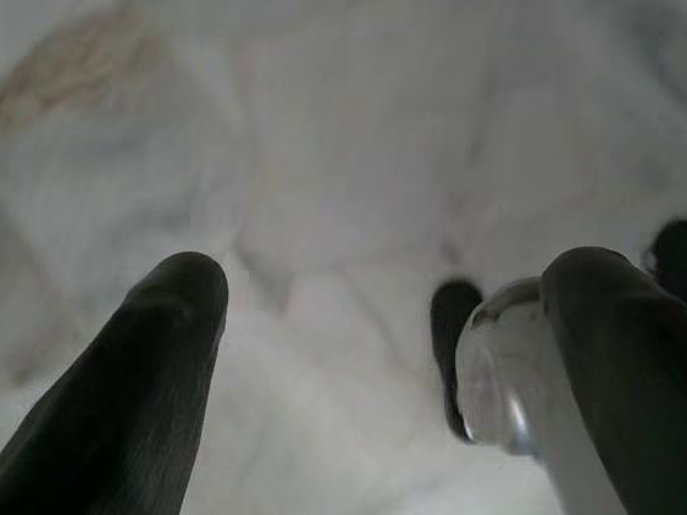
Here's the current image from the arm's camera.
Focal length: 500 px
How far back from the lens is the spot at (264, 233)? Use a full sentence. Relative to the camera, the spot at (264, 233) sits at a depth of 59.3 centimetres.
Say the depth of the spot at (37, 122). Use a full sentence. Along the camera's viewing axis, the spot at (37, 122) is 60.6 centimetres out.
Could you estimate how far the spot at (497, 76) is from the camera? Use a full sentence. From the viewpoint of this photo, the spot at (497, 76) is 56.8 centimetres away.
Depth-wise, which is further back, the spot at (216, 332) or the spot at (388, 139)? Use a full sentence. Of the spot at (216, 332) and the spot at (388, 139), the one sitting further away is the spot at (388, 139).
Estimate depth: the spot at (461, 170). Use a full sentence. In this image, the depth of the spot at (461, 170) is roughly 57.6 centimetres.
